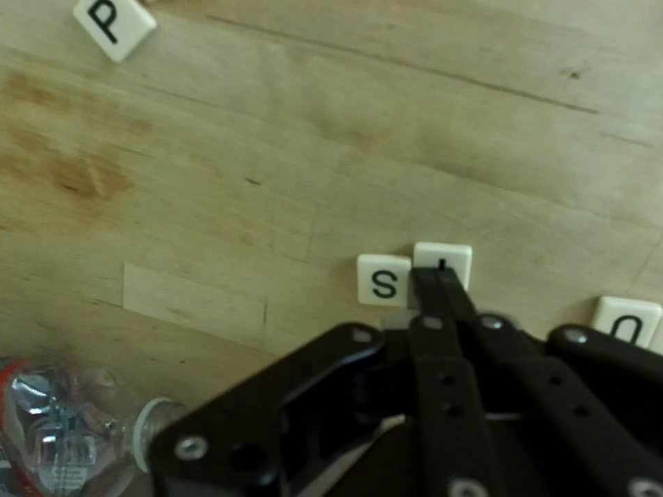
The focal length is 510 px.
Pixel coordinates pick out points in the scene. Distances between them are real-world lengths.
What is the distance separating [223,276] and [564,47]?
13.5 cm

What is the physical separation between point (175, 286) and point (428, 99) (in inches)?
4.69

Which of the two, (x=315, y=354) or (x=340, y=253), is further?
(x=340, y=253)

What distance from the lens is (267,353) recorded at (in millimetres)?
208

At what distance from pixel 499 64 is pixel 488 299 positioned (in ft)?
0.26

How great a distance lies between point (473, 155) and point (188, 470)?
11.7 centimetres

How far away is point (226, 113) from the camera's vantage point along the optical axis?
0.16 metres

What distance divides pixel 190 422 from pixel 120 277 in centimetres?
12.8

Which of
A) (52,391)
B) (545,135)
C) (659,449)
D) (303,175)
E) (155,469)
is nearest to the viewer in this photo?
(155,469)

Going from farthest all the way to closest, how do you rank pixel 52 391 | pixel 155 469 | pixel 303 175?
1. pixel 52 391
2. pixel 303 175
3. pixel 155 469

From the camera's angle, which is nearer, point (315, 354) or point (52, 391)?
point (315, 354)

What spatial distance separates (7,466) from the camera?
0.20 m

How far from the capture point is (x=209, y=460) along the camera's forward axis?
0.08m

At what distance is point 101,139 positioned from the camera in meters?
0.17

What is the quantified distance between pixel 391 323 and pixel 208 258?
8.1 centimetres

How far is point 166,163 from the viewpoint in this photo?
17.5cm

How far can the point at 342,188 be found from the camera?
6.54 inches

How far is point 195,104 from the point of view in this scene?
0.16 m

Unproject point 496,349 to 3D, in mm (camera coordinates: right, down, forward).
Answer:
(38, 23, 115)

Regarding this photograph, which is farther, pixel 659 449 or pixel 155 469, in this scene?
pixel 659 449

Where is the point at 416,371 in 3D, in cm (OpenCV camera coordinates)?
(1.7, 2.4, 9.9)

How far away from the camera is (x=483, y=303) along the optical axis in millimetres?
177

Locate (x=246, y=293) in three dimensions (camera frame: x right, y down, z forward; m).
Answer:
(-0.032, 0.017, 0.195)
